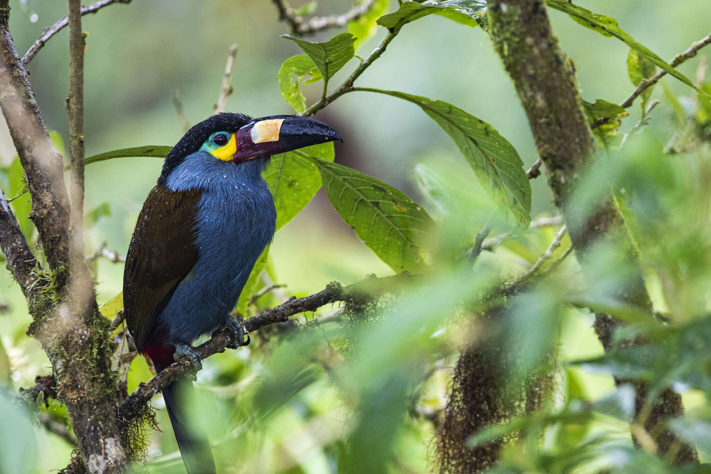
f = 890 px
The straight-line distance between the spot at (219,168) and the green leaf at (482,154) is 29 cm.
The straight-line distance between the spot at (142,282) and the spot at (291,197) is 17 cm.
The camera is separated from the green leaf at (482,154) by 78 cm.
